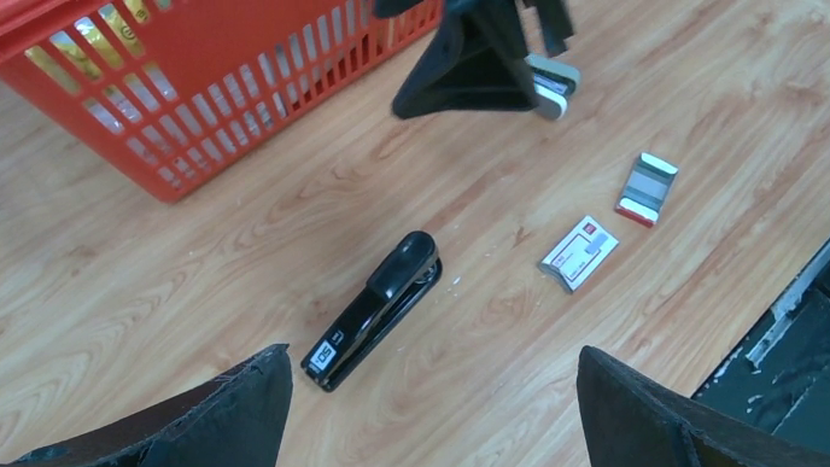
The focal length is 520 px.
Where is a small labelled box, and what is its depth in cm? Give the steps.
Location: (653, 174)
Edges: (627, 180), (665, 197)
Apparent size = sqrt((665 - 627)**2 + (197 - 180)**2) = 42 px
Real size ~ 3.9 cm
Depth = focal length * real size / apparent size = 520 * 3.9 / 42 = 48.3 cm
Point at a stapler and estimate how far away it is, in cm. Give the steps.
Location: (404, 276)
Edges: (311, 377), (435, 245)
Apparent size = sqrt((435 - 311)**2 + (377 - 245)**2) = 181 px
Real size ~ 14.2 cm
Depth = focal length * real size / apparent size = 520 * 14.2 / 181 = 40.8 cm
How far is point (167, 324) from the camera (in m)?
0.452
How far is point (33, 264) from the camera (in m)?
0.467
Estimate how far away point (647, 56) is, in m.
0.565
